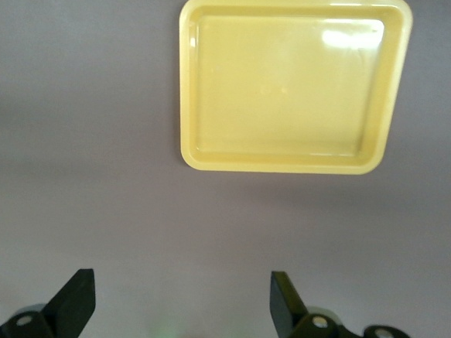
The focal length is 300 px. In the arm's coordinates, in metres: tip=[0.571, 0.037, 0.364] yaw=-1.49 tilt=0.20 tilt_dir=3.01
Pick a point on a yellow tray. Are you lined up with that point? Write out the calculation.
Yellow tray: pixel (290, 77)
Where the gripper would land: (205, 137)
Offset right in the image ≈ 0.136 m
Offset up in the image ≈ 0.099 m
Image right, in the arm's axes = (cos(yaw), sin(yaw)) = (cos(-1.49), sin(-1.49)) = (0.081, -0.997)
Image up, in the arm's axes = (-sin(yaw), cos(yaw)) = (0.997, 0.081)
Move = offset right * image right + offset up * image up = 0.136 * (0.081, -0.997) + 0.099 * (0.997, 0.081) = (0.110, -0.128) m
Goal = tip + move = (0.571, 0.037) + (0.110, -0.128) = (0.681, -0.091) m
Distance to move = sqrt(0.110^2 + (-0.128)^2) = 0.169 m
Lined up (within 0.02 m)? 0.169 >= 0.02, so no
